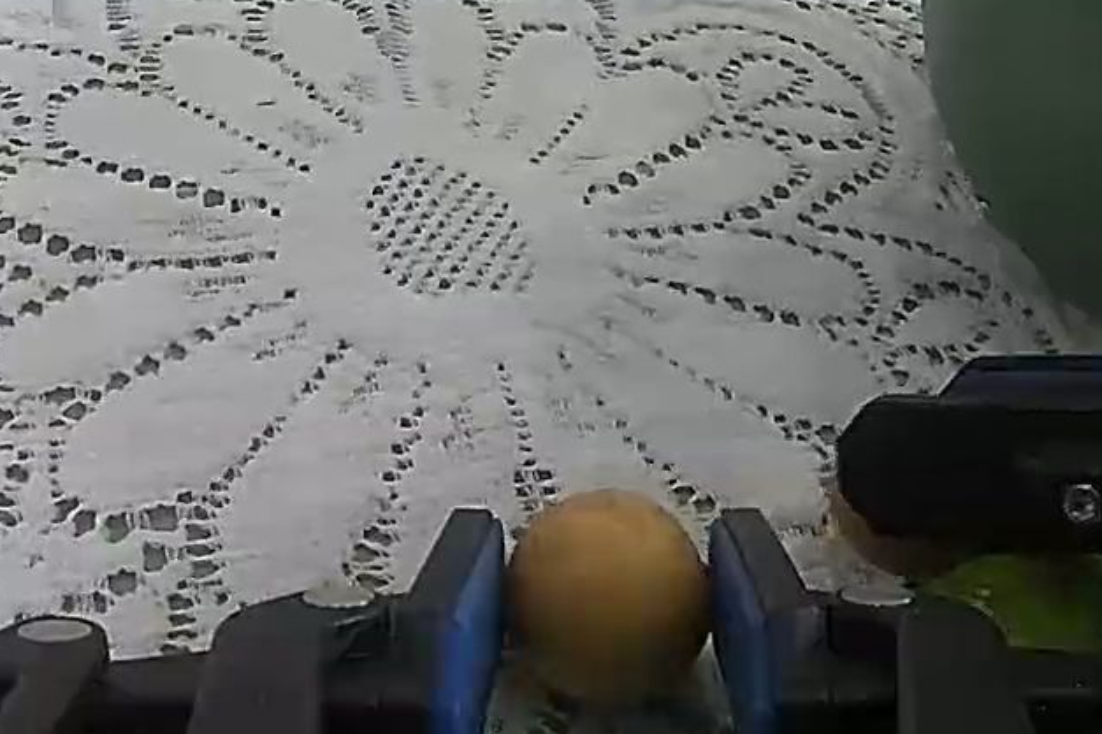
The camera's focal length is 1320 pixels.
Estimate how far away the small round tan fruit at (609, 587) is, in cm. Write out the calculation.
Actual size ≈ 2.6 cm
Edge pixels: (609, 489), (609, 712)
Size in the image = 712 − 489 = 223 px
Depth = focal length × actual size ÷ size in the image = 1320 × 2.6 ÷ 223 = 15.4 cm
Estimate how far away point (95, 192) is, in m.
0.209
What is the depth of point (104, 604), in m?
0.155
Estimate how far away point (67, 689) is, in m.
0.088
